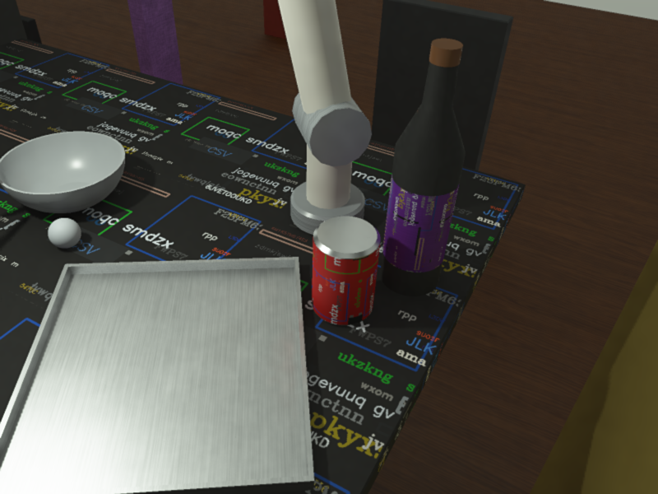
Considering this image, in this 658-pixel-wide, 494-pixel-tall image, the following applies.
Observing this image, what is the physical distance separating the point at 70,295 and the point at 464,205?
56.0cm

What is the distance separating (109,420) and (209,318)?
15.8 centimetres

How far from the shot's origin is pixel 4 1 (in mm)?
1277

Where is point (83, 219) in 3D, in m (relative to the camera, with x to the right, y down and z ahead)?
(-0.348, -0.039, 0.815)

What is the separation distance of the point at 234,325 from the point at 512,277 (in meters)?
1.485

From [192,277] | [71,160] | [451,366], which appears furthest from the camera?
[451,366]

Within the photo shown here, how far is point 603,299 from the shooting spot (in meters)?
1.890

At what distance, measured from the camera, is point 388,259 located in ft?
2.306

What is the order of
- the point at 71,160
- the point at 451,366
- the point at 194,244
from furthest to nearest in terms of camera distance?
1. the point at 451,366
2. the point at 71,160
3. the point at 194,244

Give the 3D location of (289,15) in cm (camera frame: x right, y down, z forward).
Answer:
(-4.3, -25.2, 62.8)

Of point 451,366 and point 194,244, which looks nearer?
point 194,244

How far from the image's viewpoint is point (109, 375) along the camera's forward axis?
0.604m

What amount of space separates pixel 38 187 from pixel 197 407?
0.478 metres

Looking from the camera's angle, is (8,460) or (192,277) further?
(192,277)

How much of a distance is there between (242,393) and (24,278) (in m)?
0.336

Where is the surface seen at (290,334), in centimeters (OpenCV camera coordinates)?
(-4.4, 10.0, 65.7)

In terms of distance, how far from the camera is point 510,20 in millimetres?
1840

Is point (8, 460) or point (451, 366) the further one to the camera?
point (451, 366)

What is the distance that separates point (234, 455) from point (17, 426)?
0.212 metres

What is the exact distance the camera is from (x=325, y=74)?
66.8 cm

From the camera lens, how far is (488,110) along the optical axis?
2009 mm

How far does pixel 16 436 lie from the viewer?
0.546 metres

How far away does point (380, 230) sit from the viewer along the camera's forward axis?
81.9 centimetres
